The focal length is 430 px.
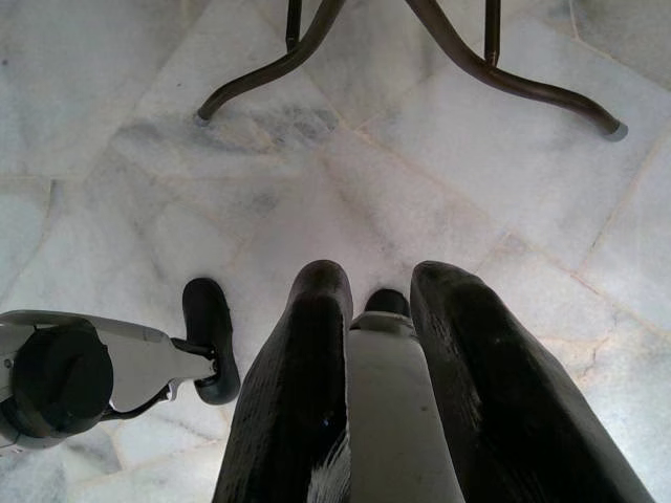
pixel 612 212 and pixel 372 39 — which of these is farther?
pixel 372 39

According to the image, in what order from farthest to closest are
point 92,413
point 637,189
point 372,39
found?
point 372,39 → point 637,189 → point 92,413

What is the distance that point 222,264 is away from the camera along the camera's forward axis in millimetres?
692

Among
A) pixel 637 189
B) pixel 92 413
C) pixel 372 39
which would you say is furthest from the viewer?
pixel 372 39

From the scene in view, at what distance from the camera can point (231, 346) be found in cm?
66.0

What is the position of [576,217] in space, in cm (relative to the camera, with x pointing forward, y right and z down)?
(61.6, 35.1, -4.8)

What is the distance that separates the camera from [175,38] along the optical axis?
756 mm

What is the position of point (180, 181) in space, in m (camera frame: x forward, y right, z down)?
(0.720, -0.267, -0.117)

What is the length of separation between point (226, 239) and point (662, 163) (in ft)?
2.178

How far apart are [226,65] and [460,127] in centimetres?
41.2

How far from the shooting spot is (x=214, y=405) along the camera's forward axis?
25.24 inches

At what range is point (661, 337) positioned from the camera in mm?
582

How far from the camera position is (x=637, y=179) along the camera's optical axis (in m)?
0.608

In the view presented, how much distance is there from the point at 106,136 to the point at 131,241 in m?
0.203

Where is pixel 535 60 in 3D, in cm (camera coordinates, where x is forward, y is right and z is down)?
(64.9, 30.8, -29.5)

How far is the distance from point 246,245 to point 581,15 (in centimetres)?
63.5

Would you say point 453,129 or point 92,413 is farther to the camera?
point 453,129

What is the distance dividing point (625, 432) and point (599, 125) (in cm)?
42.4

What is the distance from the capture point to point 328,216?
67.3cm

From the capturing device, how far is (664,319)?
584mm

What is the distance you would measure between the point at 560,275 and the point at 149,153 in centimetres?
69.7

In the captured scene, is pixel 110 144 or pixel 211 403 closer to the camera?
pixel 211 403

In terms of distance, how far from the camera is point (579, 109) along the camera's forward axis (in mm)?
547
